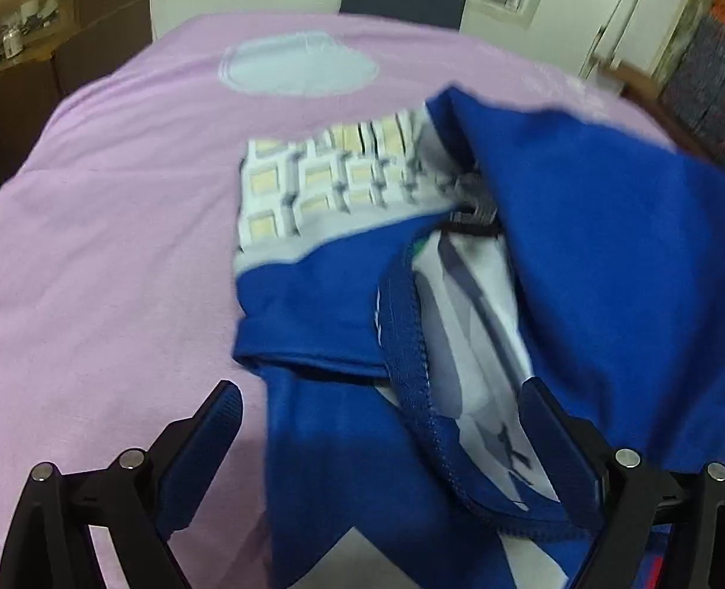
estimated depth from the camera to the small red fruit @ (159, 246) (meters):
Not in frame.
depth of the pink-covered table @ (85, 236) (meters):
0.161
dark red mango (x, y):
Not in view.
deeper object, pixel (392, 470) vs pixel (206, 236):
pixel (206, 236)
